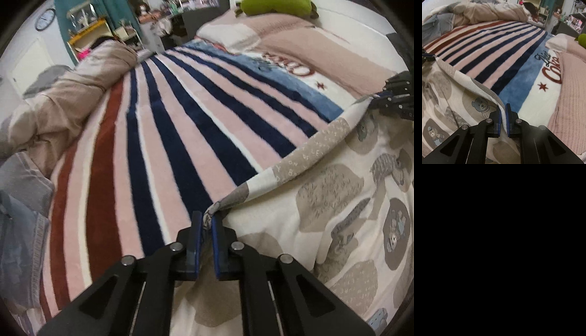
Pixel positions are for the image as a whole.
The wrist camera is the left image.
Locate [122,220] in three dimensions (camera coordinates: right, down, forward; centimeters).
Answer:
(-11.3, 6.3, 18.7)

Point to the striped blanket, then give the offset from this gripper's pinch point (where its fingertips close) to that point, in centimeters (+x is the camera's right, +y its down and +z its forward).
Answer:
(160, 144), offset (-7.5, -8.3, 12.4)

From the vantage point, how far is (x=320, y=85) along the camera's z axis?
0.872 ft

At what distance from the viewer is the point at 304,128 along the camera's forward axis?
0.21 m

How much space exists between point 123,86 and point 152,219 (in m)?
0.64

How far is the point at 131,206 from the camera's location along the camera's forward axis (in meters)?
0.20

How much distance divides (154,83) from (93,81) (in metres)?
0.30

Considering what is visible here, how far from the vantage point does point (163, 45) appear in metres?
1.60

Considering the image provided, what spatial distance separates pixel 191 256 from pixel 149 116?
326 millimetres

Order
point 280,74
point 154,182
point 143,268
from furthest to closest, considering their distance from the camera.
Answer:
1. point 280,74
2. point 154,182
3. point 143,268

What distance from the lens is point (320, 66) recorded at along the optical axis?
10.88 inches

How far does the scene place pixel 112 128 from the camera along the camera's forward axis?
1.117 feet

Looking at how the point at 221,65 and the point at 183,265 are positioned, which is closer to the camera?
the point at 183,265

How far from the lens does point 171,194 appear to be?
195mm

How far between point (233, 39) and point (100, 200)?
2.236 feet

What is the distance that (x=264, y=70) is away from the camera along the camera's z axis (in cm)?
34.3

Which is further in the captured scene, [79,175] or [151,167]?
[79,175]

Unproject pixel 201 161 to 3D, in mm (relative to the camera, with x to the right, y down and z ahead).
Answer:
(-7, -17, 215)
